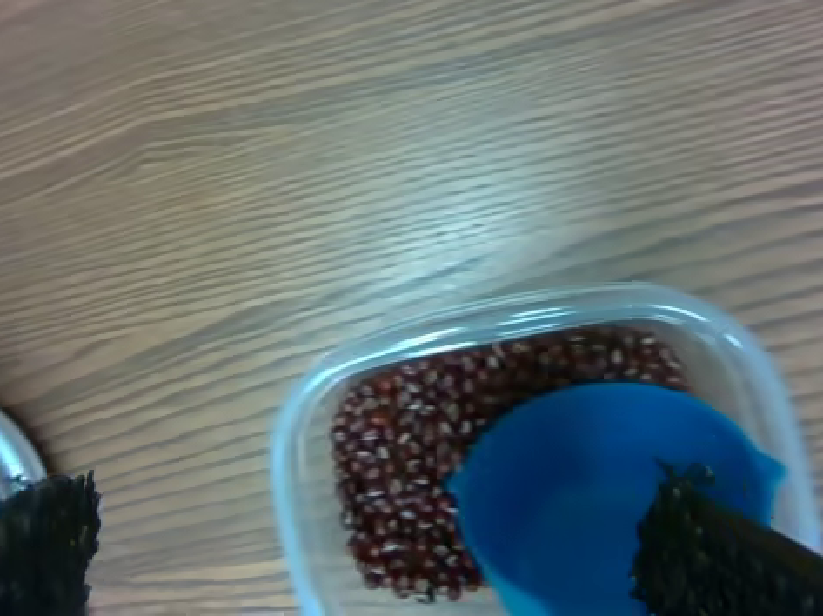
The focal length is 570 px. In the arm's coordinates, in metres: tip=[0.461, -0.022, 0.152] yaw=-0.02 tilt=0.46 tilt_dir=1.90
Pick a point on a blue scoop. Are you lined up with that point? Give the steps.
Blue scoop: pixel (561, 475)
Where the gripper would land: (431, 394)
Offset right in the image ≈ 0.042 m
Offset up in the image ≈ -0.019 m
Image right, in the arm's axes = (cos(yaw), sin(yaw)) = (cos(-0.02), sin(-0.02)) = (1.000, -0.020)
Image up, in the arm's axes = (-sin(yaw), cos(yaw)) = (0.020, 1.000)
Move = offset right × image right + offset up × image up = 0.042 × (1.000, -0.020) + (-0.019) × (0.020, 1.000) = (0.042, -0.020) m
New position = tip + move = (0.461, -0.022) + (0.042, -0.020) = (0.503, -0.042) m
Distance to move = √(0.042² + (-0.020)²) = 0.047 m
Lined up (within 0.02 m)? 0.047 ≥ 0.02, so no
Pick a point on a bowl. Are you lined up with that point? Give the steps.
Bowl: pixel (735, 380)
Where the gripper would land: (431, 394)
Offset right in the image ≈ 0.093 m
Offset up in the image ≈ 0.012 m
Image right, in the arm's axes = (cos(yaw), sin(yaw)) = (cos(-0.02), sin(-0.02)) = (1.000, -0.020)
Image up, in the arm's axes = (-sin(yaw), cos(yaw)) = (0.020, 1.000)
Move = offset right × image right + offset up × image up = 0.093 × (1.000, -0.020) + 0.012 × (0.020, 1.000) = (0.093, 0.010) m
New position = tip + move = (0.461, -0.022) + (0.093, 0.010) = (0.554, -0.012) m
Distance to move = √(0.093² + 0.010²) = 0.094 m
Lined up (within 0.02 m)? 0.094 ≥ 0.02, so no
